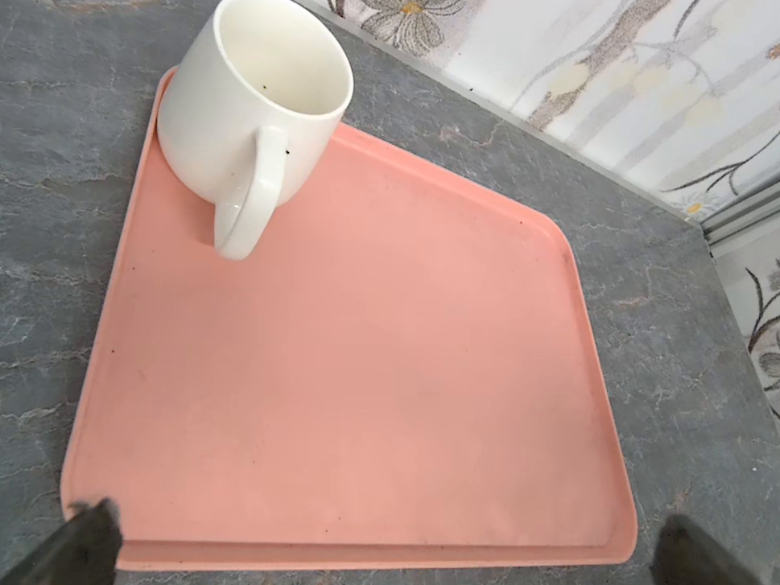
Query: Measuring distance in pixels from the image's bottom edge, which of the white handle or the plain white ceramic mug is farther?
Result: The plain white ceramic mug.
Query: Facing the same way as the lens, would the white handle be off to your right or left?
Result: Left.
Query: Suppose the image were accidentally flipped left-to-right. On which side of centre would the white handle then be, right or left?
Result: Right.
